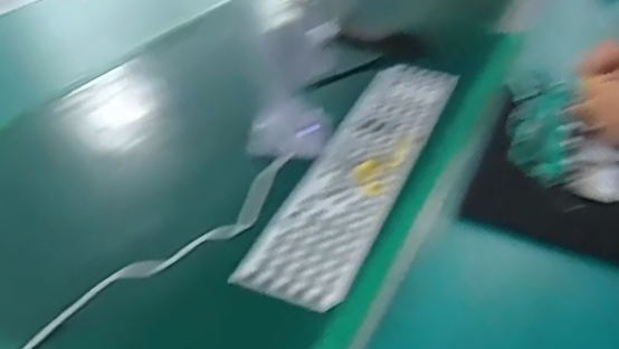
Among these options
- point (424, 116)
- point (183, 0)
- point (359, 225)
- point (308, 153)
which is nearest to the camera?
point (359, 225)

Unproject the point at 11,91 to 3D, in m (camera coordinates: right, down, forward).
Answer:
(-1.008, -0.282, 2.237)

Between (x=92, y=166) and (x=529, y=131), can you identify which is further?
(x=92, y=166)

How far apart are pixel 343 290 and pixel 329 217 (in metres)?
0.100

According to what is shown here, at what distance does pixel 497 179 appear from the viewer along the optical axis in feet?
2.637

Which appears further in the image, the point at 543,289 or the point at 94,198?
the point at 94,198

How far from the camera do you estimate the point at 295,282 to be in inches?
22.60

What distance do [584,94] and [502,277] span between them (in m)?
0.296

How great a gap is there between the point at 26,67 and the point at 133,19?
0.398 meters

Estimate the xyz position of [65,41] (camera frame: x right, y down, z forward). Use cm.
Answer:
(-83.9, -45.5, 227.2)

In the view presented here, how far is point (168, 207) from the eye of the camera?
123.7cm

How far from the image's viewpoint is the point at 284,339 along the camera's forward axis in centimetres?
54.8

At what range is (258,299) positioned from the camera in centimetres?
56.4

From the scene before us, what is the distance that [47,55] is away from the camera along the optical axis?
7.401ft

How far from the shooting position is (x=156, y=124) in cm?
120.6

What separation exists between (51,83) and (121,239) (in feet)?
4.172

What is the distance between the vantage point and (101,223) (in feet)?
3.866

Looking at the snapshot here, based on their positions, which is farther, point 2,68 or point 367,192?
point 2,68

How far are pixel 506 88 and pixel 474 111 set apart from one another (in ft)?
0.307

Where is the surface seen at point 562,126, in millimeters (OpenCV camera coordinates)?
(295, -55, 771)

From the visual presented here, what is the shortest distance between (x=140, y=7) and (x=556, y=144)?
5.637 ft

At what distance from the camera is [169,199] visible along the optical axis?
123.3cm

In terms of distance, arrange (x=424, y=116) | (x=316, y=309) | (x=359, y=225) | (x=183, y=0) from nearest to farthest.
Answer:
(x=316, y=309) < (x=359, y=225) < (x=424, y=116) < (x=183, y=0)
